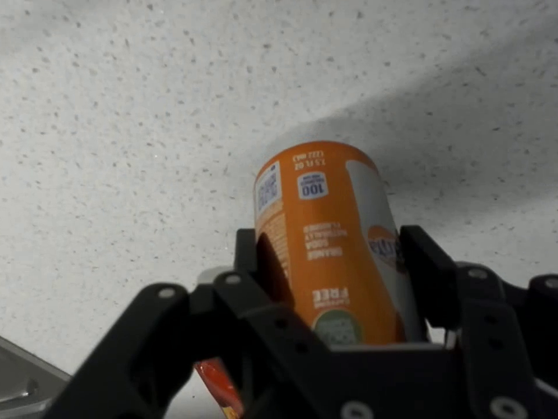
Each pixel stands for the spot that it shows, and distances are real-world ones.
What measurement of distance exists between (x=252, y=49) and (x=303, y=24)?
2.3 cm

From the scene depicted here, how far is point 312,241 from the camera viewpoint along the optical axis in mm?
143

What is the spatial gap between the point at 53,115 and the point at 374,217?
0.524 ft

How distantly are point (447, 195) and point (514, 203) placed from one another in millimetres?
39

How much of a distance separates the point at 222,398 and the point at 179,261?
0.142 m

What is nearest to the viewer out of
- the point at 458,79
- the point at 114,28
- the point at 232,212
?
the point at 114,28

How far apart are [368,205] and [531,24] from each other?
0.102 meters

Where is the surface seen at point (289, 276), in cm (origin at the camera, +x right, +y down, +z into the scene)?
(0.3, 2.2, 14.0)

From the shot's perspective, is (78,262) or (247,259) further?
(78,262)

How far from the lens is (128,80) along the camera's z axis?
0.189 m

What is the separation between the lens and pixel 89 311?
1.078 feet

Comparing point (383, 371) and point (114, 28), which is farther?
point (114, 28)

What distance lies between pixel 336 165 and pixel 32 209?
0.626 feet

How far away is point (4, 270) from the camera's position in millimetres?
290

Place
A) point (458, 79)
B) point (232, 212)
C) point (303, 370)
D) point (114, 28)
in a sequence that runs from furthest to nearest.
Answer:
point (232, 212) → point (458, 79) → point (114, 28) → point (303, 370)

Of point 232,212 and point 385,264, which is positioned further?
point 232,212

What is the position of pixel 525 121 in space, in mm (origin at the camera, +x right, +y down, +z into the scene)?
(116, -42, 209)

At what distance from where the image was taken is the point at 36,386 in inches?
18.10

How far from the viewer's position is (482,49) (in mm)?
183

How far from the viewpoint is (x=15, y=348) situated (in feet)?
1.232

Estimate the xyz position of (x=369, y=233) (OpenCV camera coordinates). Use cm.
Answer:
(3.1, 0.8, 14.7)

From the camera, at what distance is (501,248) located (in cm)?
27.5

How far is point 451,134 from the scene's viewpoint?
0.213 meters
